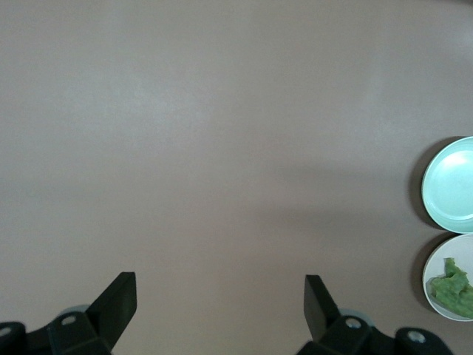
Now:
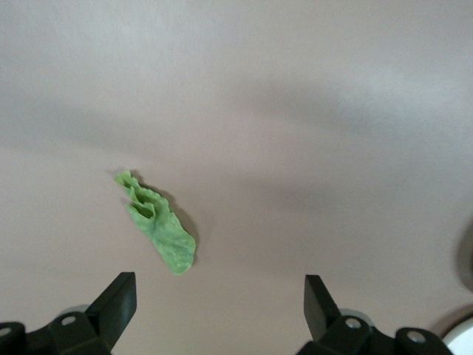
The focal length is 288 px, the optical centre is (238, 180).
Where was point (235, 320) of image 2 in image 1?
[270, 273]
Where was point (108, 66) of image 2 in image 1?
[178, 113]
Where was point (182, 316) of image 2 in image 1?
[233, 275]
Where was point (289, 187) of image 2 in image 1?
[288, 167]
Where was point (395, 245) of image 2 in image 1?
[366, 197]
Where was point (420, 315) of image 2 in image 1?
[402, 251]
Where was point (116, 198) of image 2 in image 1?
[185, 190]
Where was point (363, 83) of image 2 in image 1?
[317, 100]
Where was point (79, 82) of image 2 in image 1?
[163, 124]
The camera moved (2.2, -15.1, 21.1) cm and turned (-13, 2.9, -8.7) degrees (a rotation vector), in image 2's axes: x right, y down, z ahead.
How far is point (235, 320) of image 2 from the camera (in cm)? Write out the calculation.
Same point in image 1: (270, 273)
Lens distortion: small
Corrected for the turn = (270, 273) rotated by (13, -2.9, 8.7) degrees = (245, 207)
Disparity in y = 207 - 320 = -113 px
Pixels from centre = 207 - 180 = 27 px
Depth = (focal length * move down - pixels from centre * move ahead) / disparity = (288 * (-15.1) - 27 * 21.1) / (-113) = (-4348.8 - 569.7) / (-113) = -4918.5 / (-113) = 43.5 cm
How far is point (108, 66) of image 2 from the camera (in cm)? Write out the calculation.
Same point in image 1: (178, 113)
Lens distortion: small
Corrected for the turn = (178, 113) rotated by (13, -2.9, 8.7) degrees = (174, 27)
Disparity in x = 174 - 108 = 66 px
Pixels from centre = 174 - 238 = -64 px
Depth = (focal length * move right - pixels from centre * move ahead) / disparity = (288 * 2.2 - (-64) * 21.1) / 66 = (633.6 - (-1350.4)) / 66 = 1984 / 66 = 30.1 cm
